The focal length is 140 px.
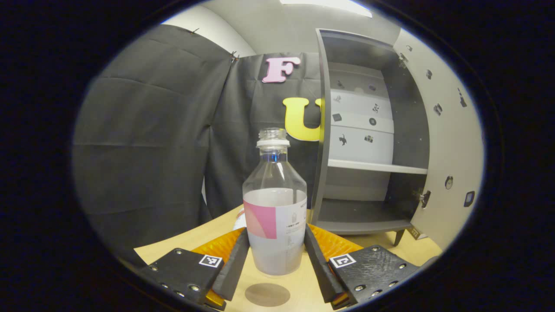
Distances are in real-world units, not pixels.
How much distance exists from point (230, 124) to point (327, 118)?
77.8cm

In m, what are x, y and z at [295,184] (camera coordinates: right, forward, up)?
(0.014, 0.106, -0.024)

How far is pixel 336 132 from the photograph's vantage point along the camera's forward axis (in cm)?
60.6

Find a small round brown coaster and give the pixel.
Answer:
(267,294)

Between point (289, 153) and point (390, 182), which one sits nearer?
point (390, 182)

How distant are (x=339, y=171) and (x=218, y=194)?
34.63 inches

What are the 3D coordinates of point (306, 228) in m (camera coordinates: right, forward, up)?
(0.030, 0.121, -0.081)

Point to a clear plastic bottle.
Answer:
(275,216)

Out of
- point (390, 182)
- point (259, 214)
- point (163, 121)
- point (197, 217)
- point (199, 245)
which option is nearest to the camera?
point (259, 214)

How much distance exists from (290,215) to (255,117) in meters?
0.90

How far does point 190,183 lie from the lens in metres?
0.79

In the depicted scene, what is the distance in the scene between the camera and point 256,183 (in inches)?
4.19

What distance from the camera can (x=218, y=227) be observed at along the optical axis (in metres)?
0.46

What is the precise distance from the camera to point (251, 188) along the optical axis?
0.349 feet

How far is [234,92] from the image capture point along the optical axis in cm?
92.3

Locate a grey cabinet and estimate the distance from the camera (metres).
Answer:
(368, 130), 0.553 metres

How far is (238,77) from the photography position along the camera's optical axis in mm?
942

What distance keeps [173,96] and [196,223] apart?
1.01m

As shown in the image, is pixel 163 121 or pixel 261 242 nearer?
pixel 261 242

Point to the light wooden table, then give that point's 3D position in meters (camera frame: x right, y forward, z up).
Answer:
(204, 236), at (-0.263, 0.374, -0.321)

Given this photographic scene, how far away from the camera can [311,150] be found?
783 mm
